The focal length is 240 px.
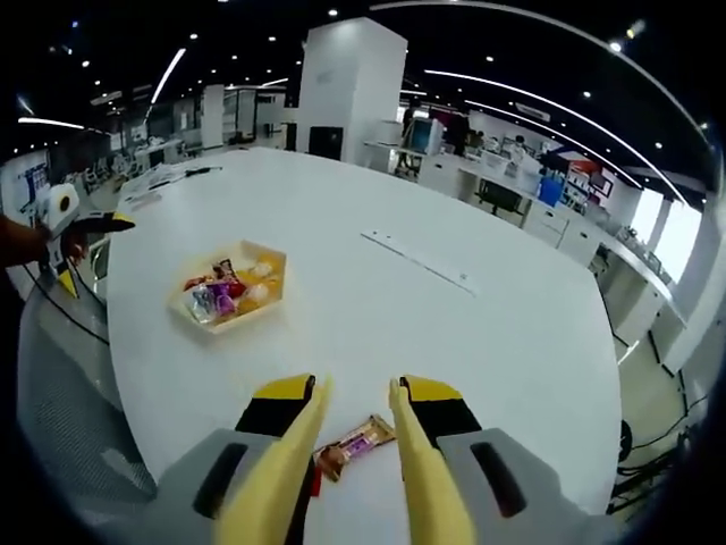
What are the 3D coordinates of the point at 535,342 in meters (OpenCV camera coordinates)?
(0.322, 0.125, 0.338)

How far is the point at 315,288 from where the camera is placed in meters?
0.394

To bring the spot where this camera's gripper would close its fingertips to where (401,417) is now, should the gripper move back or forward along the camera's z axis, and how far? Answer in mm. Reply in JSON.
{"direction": "back", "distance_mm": 53}

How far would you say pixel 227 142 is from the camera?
5.211m

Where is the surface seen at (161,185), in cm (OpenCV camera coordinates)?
(-95.3, -42.4, 80.2)

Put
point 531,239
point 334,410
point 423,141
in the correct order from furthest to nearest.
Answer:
point 423,141, point 531,239, point 334,410

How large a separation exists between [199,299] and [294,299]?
156 mm

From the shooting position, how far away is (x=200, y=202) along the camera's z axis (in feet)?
2.140

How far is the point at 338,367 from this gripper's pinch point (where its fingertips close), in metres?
0.170

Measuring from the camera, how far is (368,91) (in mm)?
2418

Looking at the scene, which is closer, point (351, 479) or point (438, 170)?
point (351, 479)

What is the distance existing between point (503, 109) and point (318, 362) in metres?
7.410

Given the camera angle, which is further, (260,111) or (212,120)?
(260,111)

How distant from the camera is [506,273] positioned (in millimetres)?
516

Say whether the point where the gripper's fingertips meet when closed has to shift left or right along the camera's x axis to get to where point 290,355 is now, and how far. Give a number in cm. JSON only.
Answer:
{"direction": "left", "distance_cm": 9.9}

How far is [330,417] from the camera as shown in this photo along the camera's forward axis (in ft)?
0.745

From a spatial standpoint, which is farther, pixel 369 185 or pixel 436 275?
pixel 369 185

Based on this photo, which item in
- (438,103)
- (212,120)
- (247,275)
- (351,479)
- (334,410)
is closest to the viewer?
(351,479)

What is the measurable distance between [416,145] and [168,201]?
2352 mm

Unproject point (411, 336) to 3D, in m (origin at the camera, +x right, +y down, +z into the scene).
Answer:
(0.075, 0.092, 0.335)

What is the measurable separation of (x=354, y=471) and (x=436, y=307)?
289 millimetres

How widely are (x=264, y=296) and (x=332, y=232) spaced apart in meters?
0.282

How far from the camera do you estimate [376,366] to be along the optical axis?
0.290 metres

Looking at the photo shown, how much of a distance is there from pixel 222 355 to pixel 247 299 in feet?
0.300

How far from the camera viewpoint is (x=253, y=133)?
18.034ft

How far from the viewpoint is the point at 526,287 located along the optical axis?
1.566ft

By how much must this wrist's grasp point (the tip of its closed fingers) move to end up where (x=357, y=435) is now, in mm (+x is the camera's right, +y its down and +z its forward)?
(-13, 109, 77)
